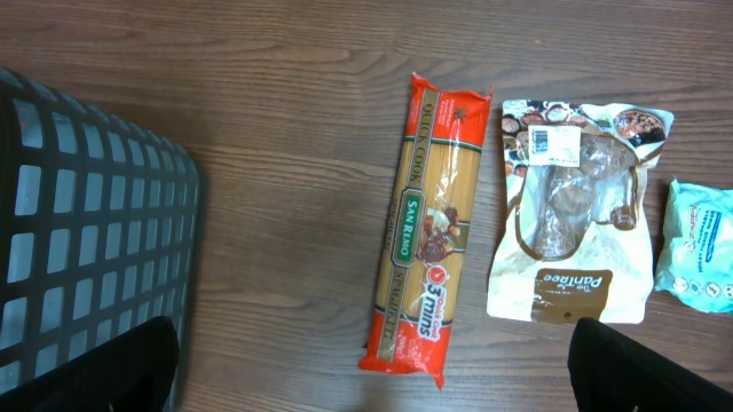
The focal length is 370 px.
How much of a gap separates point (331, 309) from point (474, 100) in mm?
270

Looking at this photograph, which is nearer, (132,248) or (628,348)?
(628,348)

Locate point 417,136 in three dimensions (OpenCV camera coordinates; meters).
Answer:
(0.049, -0.071, 0.377)

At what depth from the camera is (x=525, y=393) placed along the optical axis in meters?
0.400

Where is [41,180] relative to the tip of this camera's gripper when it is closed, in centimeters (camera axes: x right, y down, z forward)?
(-17.6, -4.8, 10.4)

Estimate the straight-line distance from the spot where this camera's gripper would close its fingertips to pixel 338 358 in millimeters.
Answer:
355

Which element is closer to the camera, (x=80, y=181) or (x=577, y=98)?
(x=80, y=181)

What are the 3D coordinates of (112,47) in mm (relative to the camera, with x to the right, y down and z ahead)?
(-308, -192, 442)

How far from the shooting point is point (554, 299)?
0.375 meters

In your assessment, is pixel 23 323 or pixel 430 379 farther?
pixel 430 379

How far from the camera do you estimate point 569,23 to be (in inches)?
15.30

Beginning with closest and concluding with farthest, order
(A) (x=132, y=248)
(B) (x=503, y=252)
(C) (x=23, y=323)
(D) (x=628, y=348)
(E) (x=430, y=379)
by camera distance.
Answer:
(D) (x=628, y=348) < (C) (x=23, y=323) < (A) (x=132, y=248) < (B) (x=503, y=252) < (E) (x=430, y=379)

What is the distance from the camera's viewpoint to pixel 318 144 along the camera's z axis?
16.44 inches

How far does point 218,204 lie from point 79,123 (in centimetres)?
20.7

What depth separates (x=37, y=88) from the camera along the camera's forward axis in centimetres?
21.2

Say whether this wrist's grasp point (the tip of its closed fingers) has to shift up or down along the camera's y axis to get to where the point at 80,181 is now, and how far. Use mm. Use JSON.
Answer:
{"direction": "up", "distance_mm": 50}

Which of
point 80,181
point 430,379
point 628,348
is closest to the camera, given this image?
point 628,348

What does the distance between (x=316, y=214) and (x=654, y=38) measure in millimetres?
400

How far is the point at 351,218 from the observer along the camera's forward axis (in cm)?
41.5

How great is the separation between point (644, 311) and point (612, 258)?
76 millimetres

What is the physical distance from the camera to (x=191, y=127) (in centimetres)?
43.3

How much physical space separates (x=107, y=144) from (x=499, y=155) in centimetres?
35.1

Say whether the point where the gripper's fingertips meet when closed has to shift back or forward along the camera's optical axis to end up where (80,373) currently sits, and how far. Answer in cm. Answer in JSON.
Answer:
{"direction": "back", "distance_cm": 3.2}

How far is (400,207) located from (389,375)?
191 millimetres

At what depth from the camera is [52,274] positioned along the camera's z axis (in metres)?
0.214

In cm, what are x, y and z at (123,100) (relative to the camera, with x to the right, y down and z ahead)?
(-29.4, -12.8, 44.2)

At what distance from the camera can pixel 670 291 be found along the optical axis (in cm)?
35.9
